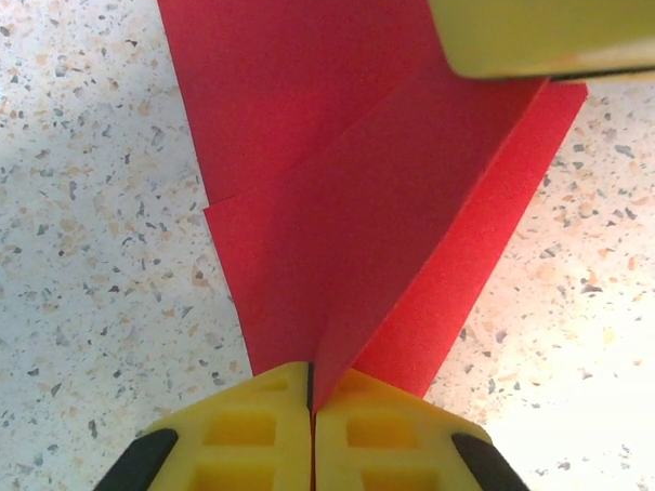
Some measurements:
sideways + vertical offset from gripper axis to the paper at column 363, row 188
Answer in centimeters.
1cm right and 4cm up.
